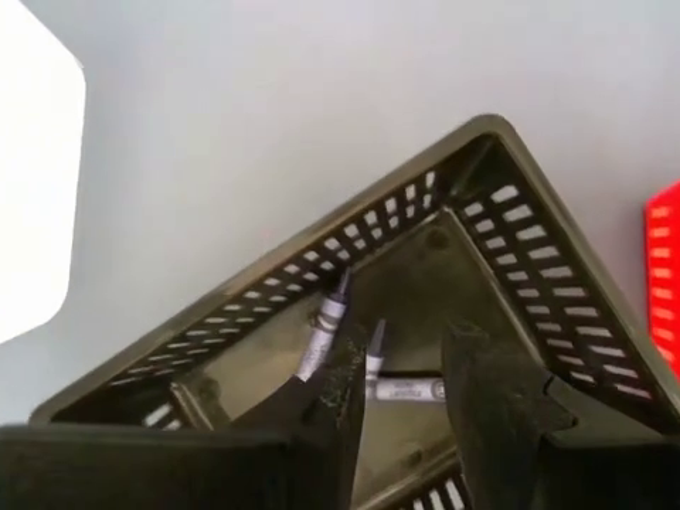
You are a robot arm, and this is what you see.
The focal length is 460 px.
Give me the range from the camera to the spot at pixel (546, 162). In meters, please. Looks like 0.174 m.
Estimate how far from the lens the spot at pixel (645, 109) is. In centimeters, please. The spot at pixel (645, 109) sits about 17.2 cm away.
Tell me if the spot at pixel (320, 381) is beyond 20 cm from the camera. no
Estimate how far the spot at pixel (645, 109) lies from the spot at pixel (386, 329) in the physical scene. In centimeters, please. It's about 13.0 cm.
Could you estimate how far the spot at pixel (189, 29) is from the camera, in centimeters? Roughly 17.9 cm.
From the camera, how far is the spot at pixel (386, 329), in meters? Its depth is about 0.172 m.
